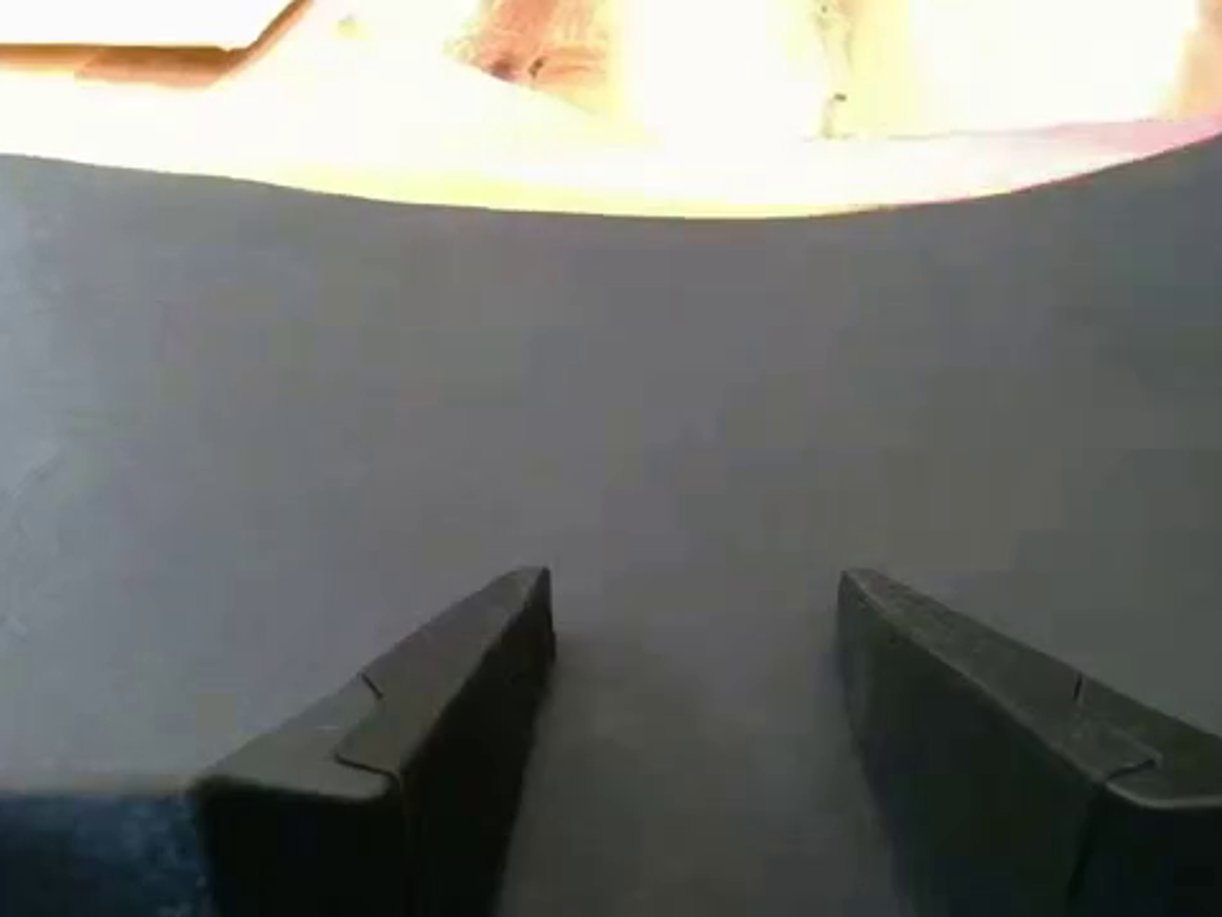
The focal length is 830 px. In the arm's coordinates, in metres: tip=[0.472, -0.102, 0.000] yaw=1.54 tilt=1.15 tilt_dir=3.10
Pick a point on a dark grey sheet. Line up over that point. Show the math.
Dark grey sheet: pixel (556, 334)
Where the gripper would land: (682, 625)
Gap right in the image: about -0.020 m
Gap up in the image: about 0.058 m
Image right, in the arm's axes = (cos(yaw), sin(yaw)) = (cos(1.54), sin(1.54)) = (0.031, 1.000)
Image up, in the arm's axes = (-sin(yaw), cos(yaw)) = (-1.000, 0.031)
Move = gap right * image right + gap up * image up = -0.020 * (0.031, 1.000) + 0.058 * (-1.000, 0.031) = (-0.059, -0.018) m
New position = tip + move = (0.472, -0.102) + (-0.059, -0.018) = (0.413, -0.120) m
Distance to move = sqrt((-0.059)^2 + (-0.018)^2) = 0.062 m
Lined up already (within 0.02 m)? 0.062 >= 0.02, so no
